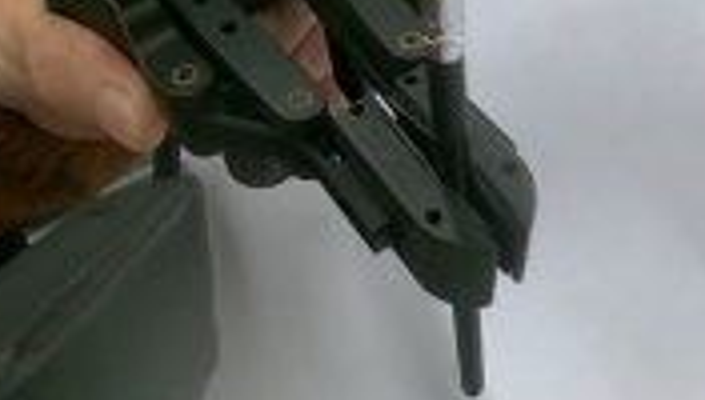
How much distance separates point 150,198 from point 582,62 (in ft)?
0.947

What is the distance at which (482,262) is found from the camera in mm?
149

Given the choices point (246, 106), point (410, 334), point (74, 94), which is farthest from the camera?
point (410, 334)

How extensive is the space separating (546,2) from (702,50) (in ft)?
0.266

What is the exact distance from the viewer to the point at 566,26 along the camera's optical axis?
36.5 centimetres

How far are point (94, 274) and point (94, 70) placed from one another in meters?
0.126

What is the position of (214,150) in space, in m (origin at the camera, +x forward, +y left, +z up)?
(0.179, 0.026, 0.010)

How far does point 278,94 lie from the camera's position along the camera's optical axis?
167 millimetres

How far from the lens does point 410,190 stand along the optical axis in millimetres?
152

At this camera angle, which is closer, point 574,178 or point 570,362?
point 570,362

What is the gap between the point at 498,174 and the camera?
0.515ft

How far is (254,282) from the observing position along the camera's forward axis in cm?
34.4

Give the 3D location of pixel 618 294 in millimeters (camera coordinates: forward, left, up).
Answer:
(274, -86, -31)

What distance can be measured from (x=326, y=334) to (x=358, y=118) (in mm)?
165

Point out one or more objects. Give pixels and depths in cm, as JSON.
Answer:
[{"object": "brush", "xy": [450, 54], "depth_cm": 14.0}]

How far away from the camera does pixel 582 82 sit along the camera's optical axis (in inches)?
13.40

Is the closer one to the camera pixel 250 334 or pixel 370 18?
pixel 370 18

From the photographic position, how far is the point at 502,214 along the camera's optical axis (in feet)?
0.500
